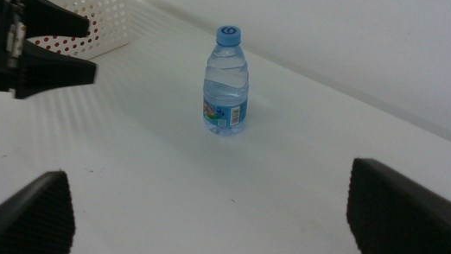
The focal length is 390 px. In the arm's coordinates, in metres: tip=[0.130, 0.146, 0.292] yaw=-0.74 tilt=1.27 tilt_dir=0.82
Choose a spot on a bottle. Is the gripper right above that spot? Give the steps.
Bottle: pixel (226, 73)
Where the gripper would land: below the picture
Gap right in the picture ≈ 0.040 m
Gap up in the picture ≈ 0.358 m
Picture right, in the arm's axes = (cos(yaw), sin(yaw)) = (cos(-0.74), sin(-0.74)) = (0.738, -0.674)
Picture up, in the arm's axes = (-sin(yaw), cos(yaw)) = (0.674, 0.738)
Move = gap right × picture right + gap up × picture up = 0.040 × (0.738, -0.674) + 0.358 × (0.674, 0.738) = (0.271, 0.237) m
Goal = tip + move = (0.130, 0.146) + (0.271, 0.237) = (0.401, 0.383) m
Length of the move = √(0.271² + 0.237²) = 0.360 m
Lined up (within 0.02 m)? 0.360 ≥ 0.02, so no
